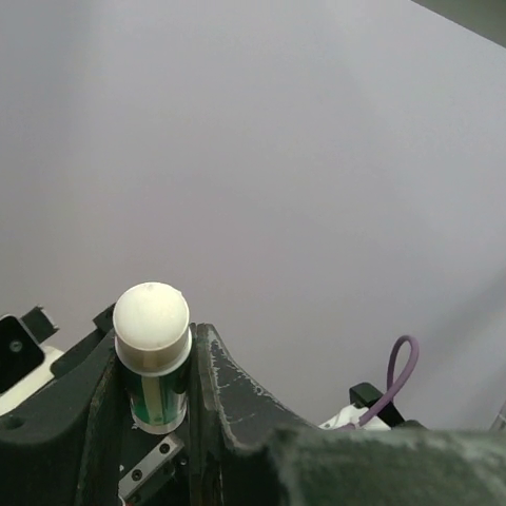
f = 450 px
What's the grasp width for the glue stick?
0.6 inches
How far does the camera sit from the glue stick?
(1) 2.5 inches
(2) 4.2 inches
2
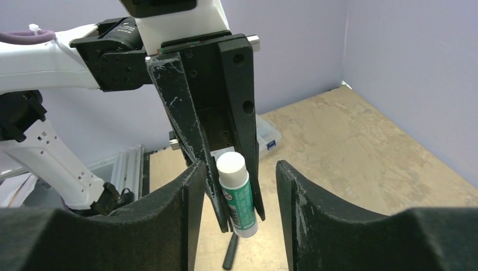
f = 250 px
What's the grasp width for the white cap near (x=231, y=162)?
0.6 inches
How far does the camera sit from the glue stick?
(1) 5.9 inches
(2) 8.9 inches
1
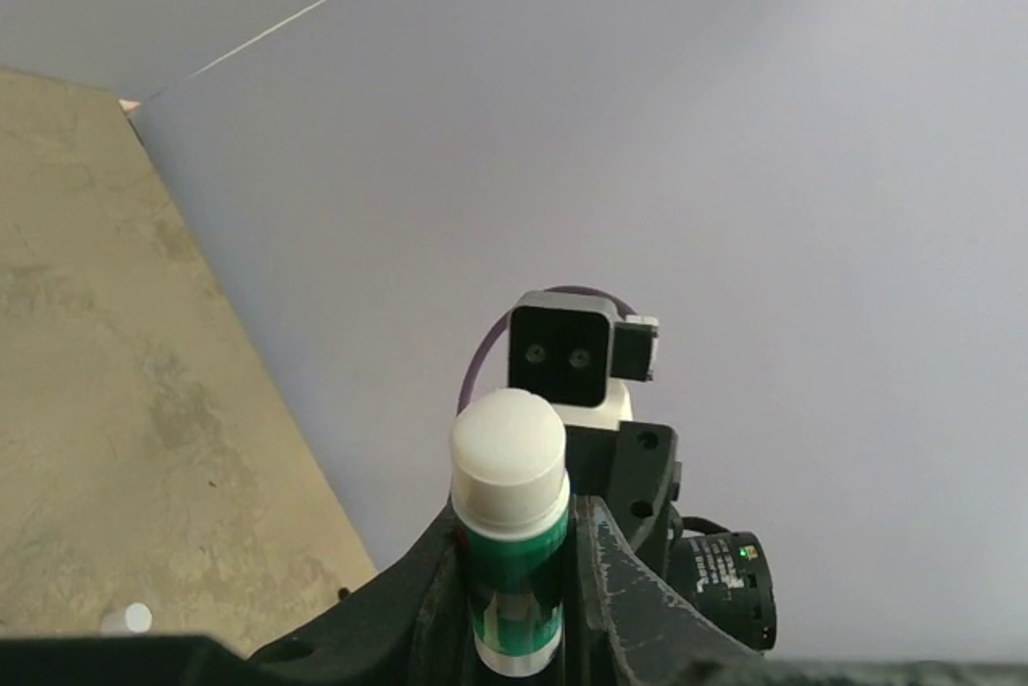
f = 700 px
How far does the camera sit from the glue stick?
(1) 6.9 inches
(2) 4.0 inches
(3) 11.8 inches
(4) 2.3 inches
2
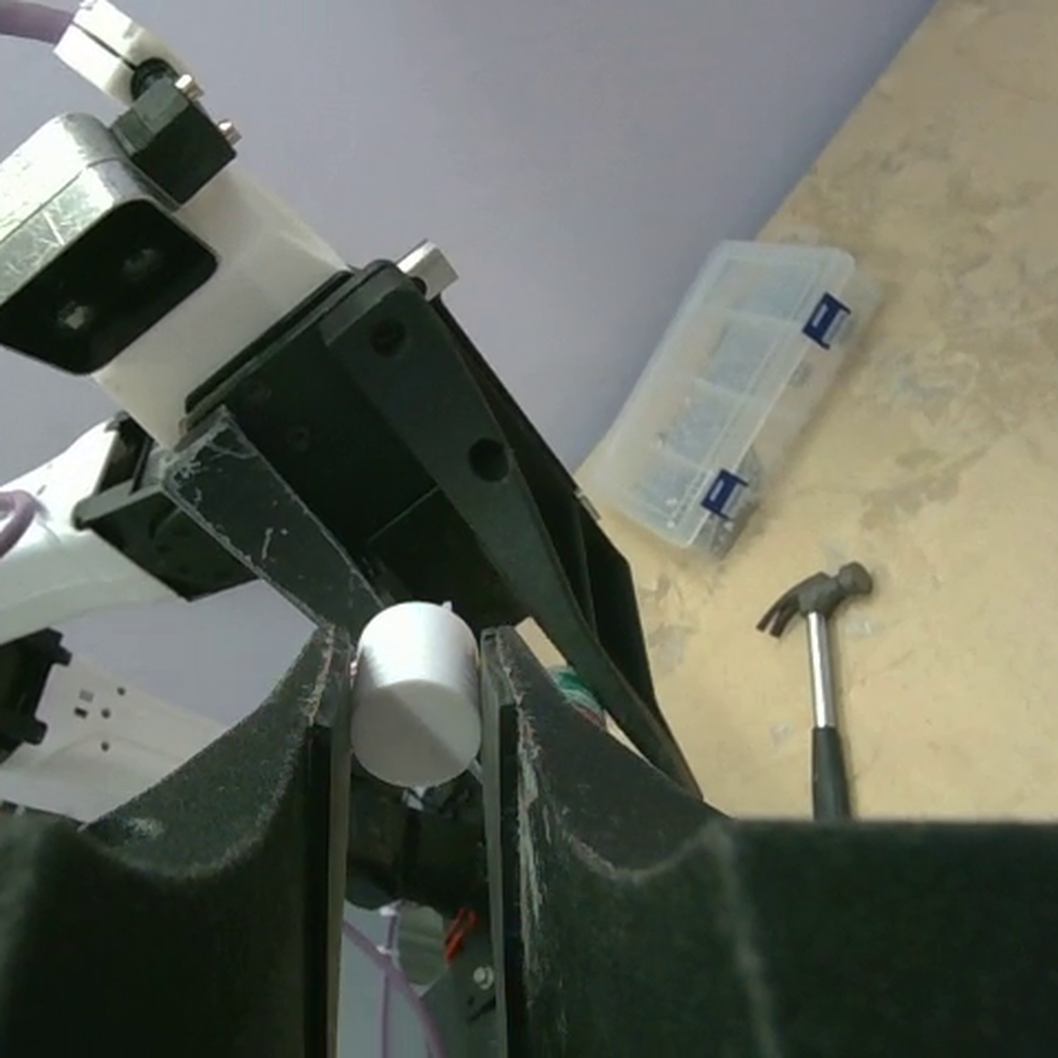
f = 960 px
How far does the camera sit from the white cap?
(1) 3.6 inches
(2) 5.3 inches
2
